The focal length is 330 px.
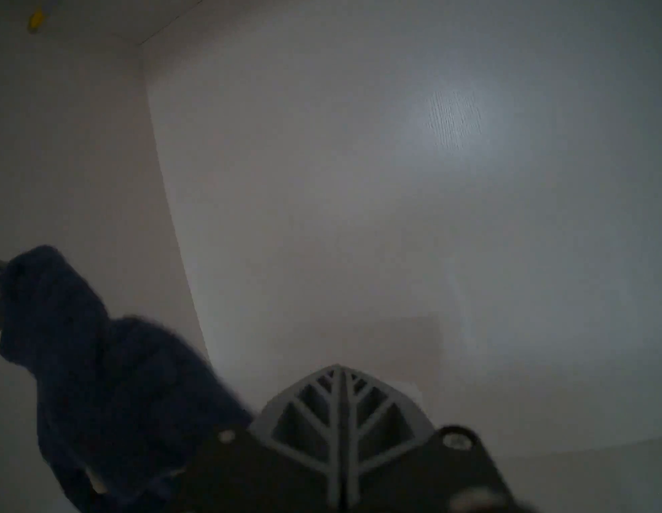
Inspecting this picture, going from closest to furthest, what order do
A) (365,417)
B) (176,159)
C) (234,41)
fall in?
(365,417), (234,41), (176,159)

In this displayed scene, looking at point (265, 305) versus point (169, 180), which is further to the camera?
point (169, 180)

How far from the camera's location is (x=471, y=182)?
1.522ft

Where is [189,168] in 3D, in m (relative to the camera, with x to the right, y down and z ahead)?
(-0.288, -0.181, 0.662)

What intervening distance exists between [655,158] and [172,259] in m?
0.848

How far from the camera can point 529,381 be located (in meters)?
0.454

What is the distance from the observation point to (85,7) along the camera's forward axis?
1.614 ft

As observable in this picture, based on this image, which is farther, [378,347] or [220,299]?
[220,299]

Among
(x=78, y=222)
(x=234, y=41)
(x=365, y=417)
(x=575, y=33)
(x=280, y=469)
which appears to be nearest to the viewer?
(x=280, y=469)

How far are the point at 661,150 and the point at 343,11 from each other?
20.53 inches

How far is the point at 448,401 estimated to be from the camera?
50.6cm

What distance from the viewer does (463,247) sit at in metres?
0.477

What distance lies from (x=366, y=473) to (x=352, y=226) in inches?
19.31

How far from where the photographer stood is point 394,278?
52.2 cm

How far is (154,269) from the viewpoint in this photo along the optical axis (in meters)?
0.631

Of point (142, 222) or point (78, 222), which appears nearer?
point (78, 222)

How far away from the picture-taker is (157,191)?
675mm

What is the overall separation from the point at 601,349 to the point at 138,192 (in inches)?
33.45

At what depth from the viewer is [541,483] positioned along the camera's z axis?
1.279 ft

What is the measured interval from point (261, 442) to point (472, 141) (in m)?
0.493

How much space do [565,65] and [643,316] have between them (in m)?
0.373

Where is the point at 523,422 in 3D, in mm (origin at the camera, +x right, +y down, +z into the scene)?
(308, 263, 461)

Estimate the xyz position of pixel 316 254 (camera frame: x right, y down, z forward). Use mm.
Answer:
(-27, -4, 572)
